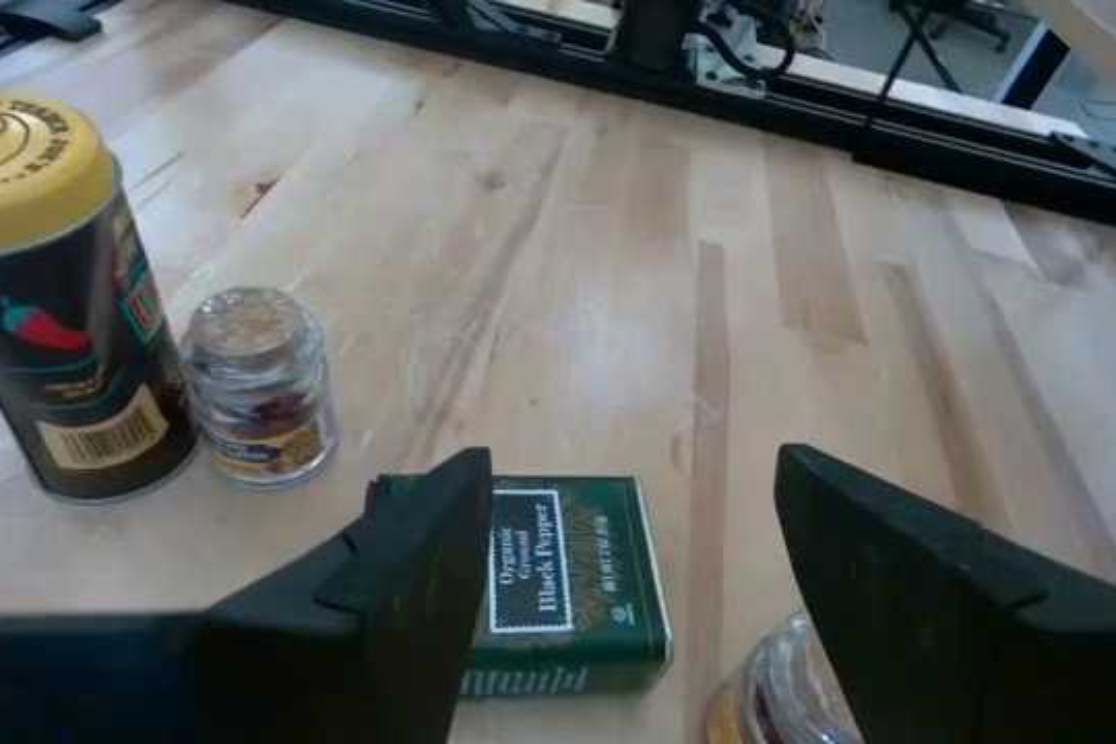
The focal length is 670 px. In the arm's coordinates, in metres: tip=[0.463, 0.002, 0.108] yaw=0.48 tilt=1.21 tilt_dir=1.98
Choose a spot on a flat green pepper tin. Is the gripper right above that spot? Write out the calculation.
Flat green pepper tin: pixel (556, 590)
Where the gripper would land: (538, 733)
Offset right in the picture ≈ -0.001 m
Offset up in the picture ≈ 0.024 m
Picture right, in the arm's axes = (cos(yaw), sin(yaw)) = (cos(0.48), sin(0.48)) = (0.887, 0.462)
Picture up, in the arm's axes = (-sin(yaw), cos(yaw)) = (-0.462, 0.887)
Move = offset right × picture right + offset up × picture up = -0.001 × (0.887, 0.462) + 0.024 × (-0.462, 0.887) = (-0.012, 0.021) m
Target = tip + move = (0.463, 0.002) + (-0.012, 0.021) = (0.451, 0.023) m
Length of the move = √((-0.012)² + 0.021²) = 0.024 m
Lined up (within 0.02 m)? 0.024 ≥ 0.02, so no
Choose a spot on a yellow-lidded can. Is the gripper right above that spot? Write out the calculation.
Yellow-lidded can: pixel (38, 311)
Where the gripper would land: (538, 733)
Offset right in the picture ≈ -0.131 m
Offset up in the picture ≈ 0.055 m
Picture right, in the arm's axes = (cos(yaw), sin(yaw)) = (cos(0.48), sin(0.48)) = (0.887, 0.462)
Picture up, in the arm's axes = (-sin(yaw), cos(yaw)) = (-0.462, 0.887)
Move = offset right × picture right + offset up × picture up = -0.131 × (0.887, 0.462) + 0.055 × (-0.462, 0.887) = (-0.142, -0.012) m
Target = tip + move = (0.463, 0.002) + (-0.142, -0.012) = (0.321, -0.010) m
Length of the move = √((-0.142)² + (-0.012)²) = 0.143 m
Lined up (within 0.02 m)? 0.143 ≥ 0.02, so no
